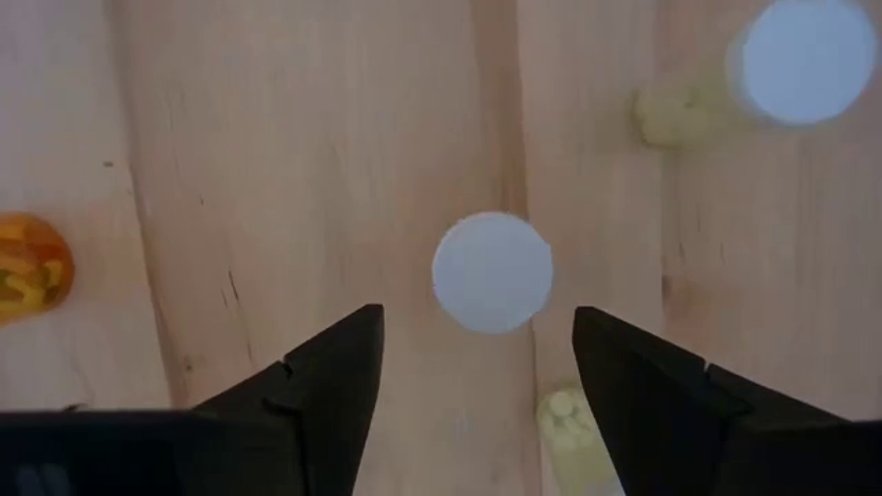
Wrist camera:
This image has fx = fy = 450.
hand lateral shift for the orange bottle: 15.4 centimetres left
EE-frame delta to the white cap near (491,266): 0.1 centimetres right / 1.7 centimetres up / 0.0 centimetres back
the orange bottle forward offset from the jaw tips along the gripper's pointing direction: 4.8 centimetres
